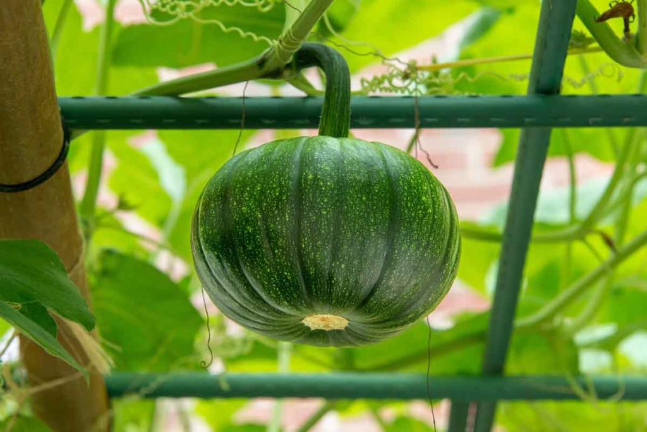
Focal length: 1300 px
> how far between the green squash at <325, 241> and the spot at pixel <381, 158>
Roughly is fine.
0.07 m
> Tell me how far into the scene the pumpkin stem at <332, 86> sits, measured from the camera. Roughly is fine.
0.84 m
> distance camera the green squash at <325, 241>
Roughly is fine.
0.80 m
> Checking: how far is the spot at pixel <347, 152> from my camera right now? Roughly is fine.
0.82 m
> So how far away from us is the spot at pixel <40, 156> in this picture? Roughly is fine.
0.89 m
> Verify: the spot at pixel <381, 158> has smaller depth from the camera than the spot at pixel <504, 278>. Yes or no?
yes
